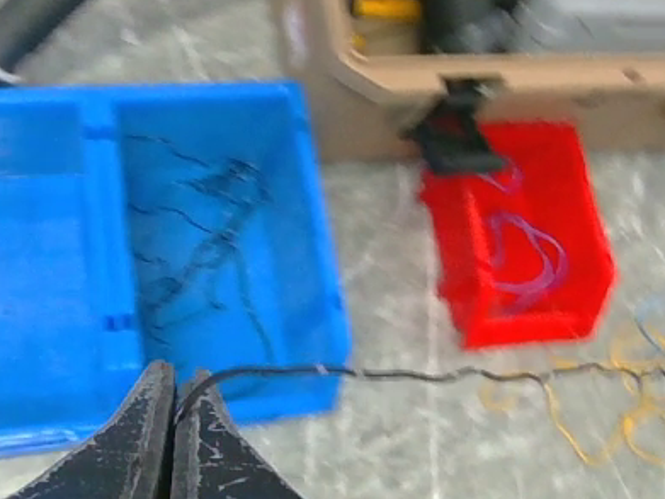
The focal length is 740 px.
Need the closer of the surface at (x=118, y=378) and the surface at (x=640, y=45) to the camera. the surface at (x=118, y=378)
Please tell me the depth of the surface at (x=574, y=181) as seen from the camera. 663 mm
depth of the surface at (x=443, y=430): 621 mm
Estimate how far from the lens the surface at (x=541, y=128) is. 661 mm
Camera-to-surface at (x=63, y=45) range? 630 mm
